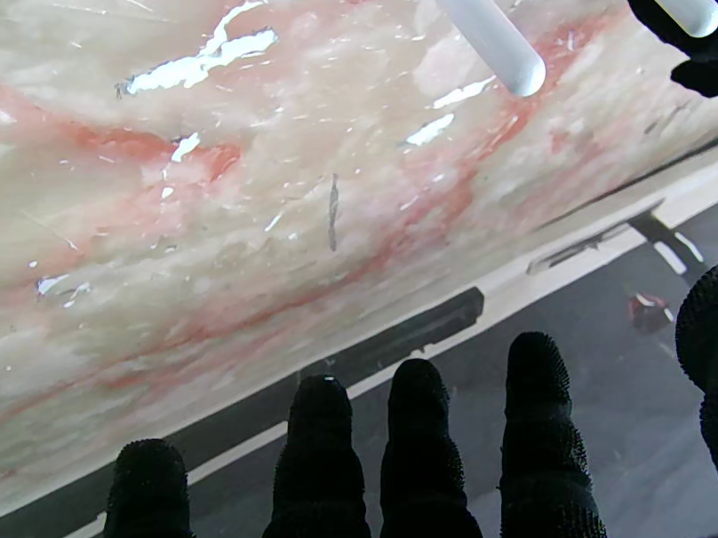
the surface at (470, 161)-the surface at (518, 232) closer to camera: the surface at (470, 161)
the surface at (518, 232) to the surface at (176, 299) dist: 0.45 meters
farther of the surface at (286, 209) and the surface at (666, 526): the surface at (666, 526)
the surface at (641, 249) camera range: 0.66 meters
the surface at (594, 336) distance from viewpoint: 0.58 meters
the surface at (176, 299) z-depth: 0.33 meters
